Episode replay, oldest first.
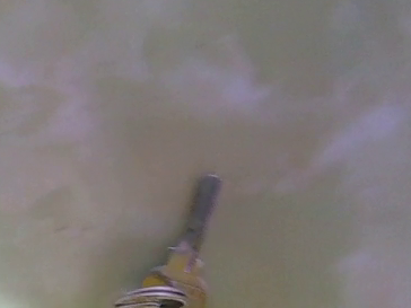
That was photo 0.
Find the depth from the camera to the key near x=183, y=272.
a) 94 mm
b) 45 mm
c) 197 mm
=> a) 94 mm
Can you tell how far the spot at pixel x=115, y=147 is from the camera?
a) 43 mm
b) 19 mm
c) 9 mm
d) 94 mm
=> d) 94 mm
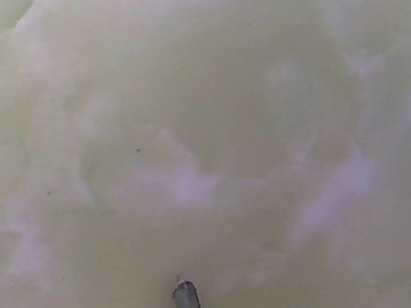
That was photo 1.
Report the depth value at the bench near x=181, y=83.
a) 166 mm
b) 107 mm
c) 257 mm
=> b) 107 mm
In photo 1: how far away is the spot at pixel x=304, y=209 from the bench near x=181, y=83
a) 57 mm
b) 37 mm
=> b) 37 mm
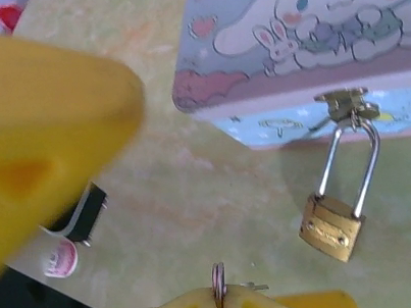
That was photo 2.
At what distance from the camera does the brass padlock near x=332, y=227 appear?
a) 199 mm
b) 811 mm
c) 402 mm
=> a) 199 mm
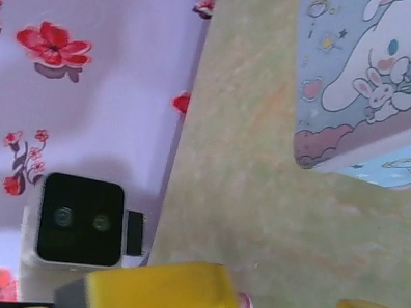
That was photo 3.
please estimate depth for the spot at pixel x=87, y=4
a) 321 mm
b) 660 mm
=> b) 660 mm
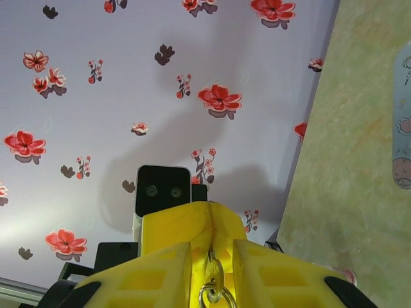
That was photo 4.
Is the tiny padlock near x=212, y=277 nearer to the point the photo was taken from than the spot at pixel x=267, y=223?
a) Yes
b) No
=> a) Yes
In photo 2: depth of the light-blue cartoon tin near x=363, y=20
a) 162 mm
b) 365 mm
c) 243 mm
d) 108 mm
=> a) 162 mm
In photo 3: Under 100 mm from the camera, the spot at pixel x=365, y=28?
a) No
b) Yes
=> a) No
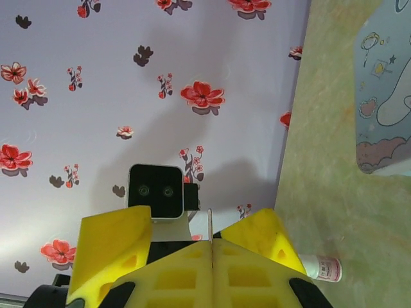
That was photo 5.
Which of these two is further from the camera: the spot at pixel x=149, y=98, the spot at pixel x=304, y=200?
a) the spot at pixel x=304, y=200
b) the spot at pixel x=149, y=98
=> b) the spot at pixel x=149, y=98
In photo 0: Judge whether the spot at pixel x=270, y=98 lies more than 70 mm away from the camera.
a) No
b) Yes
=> b) Yes
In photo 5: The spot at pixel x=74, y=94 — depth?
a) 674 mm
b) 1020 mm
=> a) 674 mm
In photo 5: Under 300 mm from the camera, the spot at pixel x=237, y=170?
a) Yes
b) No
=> b) No
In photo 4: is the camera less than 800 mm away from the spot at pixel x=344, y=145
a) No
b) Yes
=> b) Yes
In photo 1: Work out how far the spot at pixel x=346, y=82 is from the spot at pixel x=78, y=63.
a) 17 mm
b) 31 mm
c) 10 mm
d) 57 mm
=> d) 57 mm
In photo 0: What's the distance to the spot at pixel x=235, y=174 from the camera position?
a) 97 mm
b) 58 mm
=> a) 97 mm
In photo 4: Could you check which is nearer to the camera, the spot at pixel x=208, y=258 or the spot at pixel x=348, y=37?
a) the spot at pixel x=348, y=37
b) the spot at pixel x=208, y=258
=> b) the spot at pixel x=208, y=258
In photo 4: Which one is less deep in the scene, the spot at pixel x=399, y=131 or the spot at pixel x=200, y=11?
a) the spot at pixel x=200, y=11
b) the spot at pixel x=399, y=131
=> b) the spot at pixel x=399, y=131
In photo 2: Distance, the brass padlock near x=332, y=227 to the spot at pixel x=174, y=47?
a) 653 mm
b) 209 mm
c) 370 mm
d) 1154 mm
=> b) 209 mm
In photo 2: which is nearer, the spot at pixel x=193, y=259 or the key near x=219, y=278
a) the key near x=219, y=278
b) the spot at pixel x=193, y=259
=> a) the key near x=219, y=278
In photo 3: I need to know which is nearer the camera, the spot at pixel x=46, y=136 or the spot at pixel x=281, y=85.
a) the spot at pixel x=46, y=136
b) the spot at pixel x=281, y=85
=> b) the spot at pixel x=281, y=85
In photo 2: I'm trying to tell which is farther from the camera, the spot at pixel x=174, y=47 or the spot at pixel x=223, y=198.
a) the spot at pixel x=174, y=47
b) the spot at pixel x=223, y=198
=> a) the spot at pixel x=174, y=47
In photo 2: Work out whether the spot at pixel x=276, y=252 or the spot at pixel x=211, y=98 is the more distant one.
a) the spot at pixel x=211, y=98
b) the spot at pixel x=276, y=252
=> b) the spot at pixel x=276, y=252
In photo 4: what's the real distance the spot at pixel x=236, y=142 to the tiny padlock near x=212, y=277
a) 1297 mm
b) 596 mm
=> b) 596 mm
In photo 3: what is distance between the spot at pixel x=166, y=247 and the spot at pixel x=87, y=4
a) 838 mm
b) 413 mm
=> b) 413 mm
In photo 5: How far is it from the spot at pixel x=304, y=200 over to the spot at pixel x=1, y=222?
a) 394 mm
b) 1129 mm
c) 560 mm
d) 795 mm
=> d) 795 mm
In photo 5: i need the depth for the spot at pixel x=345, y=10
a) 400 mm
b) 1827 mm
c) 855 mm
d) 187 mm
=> a) 400 mm
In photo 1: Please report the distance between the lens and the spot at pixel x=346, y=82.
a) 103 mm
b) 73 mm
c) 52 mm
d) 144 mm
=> a) 103 mm
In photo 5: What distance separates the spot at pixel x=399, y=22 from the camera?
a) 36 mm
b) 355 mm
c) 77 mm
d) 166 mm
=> d) 166 mm
